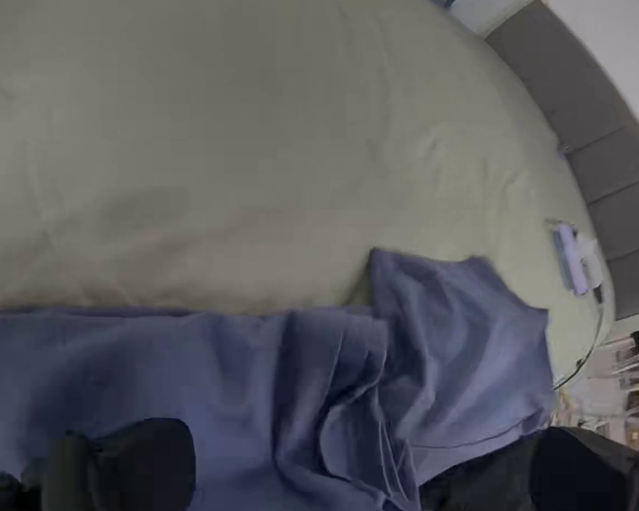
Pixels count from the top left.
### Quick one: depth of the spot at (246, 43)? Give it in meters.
I'd say 0.236 m.

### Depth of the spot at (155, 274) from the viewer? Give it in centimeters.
The spot at (155, 274) sits about 14.7 cm away.

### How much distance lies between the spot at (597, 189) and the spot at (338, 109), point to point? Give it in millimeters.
Roughly 799 mm.

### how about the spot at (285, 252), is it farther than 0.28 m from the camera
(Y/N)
N.

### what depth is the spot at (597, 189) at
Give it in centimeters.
Roughly 60.3 cm.

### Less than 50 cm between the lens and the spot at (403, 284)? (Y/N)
Y.

